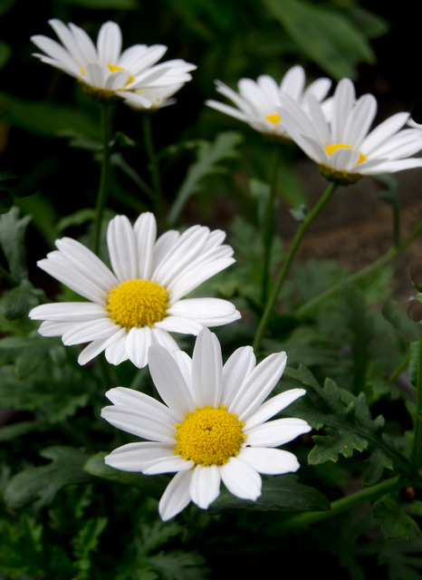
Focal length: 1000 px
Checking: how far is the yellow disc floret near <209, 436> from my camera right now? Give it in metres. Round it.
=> About 0.19 metres.
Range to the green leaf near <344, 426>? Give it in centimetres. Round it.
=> About 22 centimetres.
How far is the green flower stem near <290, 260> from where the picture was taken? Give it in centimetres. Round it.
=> About 24 centimetres.
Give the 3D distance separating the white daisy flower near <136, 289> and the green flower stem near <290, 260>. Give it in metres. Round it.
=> About 0.04 metres.
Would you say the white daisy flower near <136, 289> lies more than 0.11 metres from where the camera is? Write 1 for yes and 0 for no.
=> 1
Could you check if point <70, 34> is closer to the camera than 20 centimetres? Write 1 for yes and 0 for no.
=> 0
